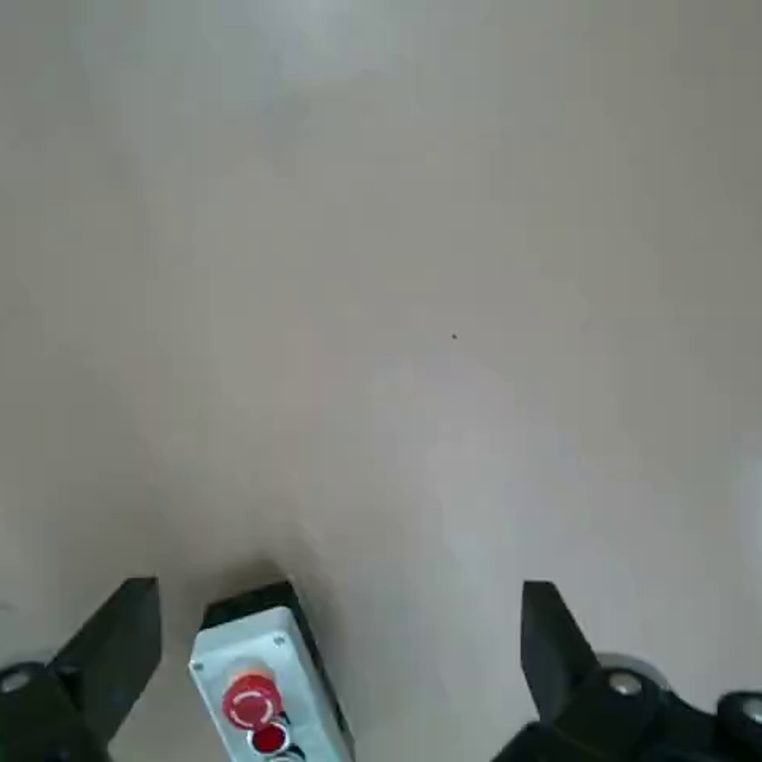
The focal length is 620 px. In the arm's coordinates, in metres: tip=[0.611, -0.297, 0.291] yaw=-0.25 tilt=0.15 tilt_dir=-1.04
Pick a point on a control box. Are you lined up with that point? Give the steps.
Control box: at (256, 665)
Going straight down, the gripper lands at: (329, 367)
Gap right in the image ~ -0.056 m
Gap up in the image ~ -0.190 m
Image right, in the arm's axes = (cos(yaw), sin(yaw)) = (cos(-0.25), sin(-0.25)) = (0.969, -0.247)
Image up, in the arm's axes = (-sin(yaw), cos(yaw)) = (0.247, 0.969)
Move = gap right * image right + gap up * image up = -0.056 * (0.969, -0.247) + (-0.190) * (0.247, 0.969) = (-0.101, -0.170) m
Target = tip + move = (0.611, -0.297) + (-0.101, -0.170) = (0.510, -0.467) m
Distance to move = sqrt((-0.101)**2 + (-0.170)**2) = 0.198 m
Lined up (within 0.02 m)? 0.198 >= 0.02, so no
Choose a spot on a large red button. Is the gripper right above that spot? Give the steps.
Large red button: at (253, 702)
Going straight down, the gripper lands at: (329, 367)
Gap right in the image ~ -0.057 m
Gap up in the image ~ -0.208 m
Image right, in the arm's axes = (cos(yaw), sin(yaw)) = (cos(-0.25), sin(-0.25)) = (0.969, -0.247)
Image up, in the arm's axes = (-sin(yaw), cos(yaw)) = (0.247, 0.969)
Move = gap right * image right + gap up * image up = -0.057 * (0.969, -0.247) + (-0.208) * (0.247, 0.969) = (-0.107, -0.187) m
Target = tip + move = (0.611, -0.297) + (-0.107, -0.187) = (0.504, -0.484) m
Distance to move = sqrt((-0.107)**2 + (-0.187)**2) = 0.215 m
Lined up (within 0.02 m)? 0.215 >= 0.02, so no
